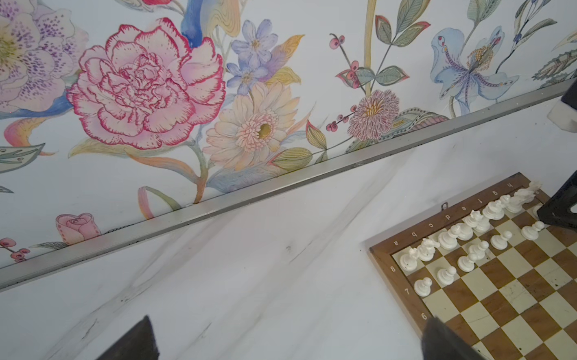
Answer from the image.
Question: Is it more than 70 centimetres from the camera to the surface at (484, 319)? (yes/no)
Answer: no

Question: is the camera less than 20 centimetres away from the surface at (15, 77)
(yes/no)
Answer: no

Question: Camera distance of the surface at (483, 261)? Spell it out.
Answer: thirty centimetres

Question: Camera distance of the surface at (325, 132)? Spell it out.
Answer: forty-two centimetres

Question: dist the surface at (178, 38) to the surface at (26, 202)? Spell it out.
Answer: twenty-six centimetres

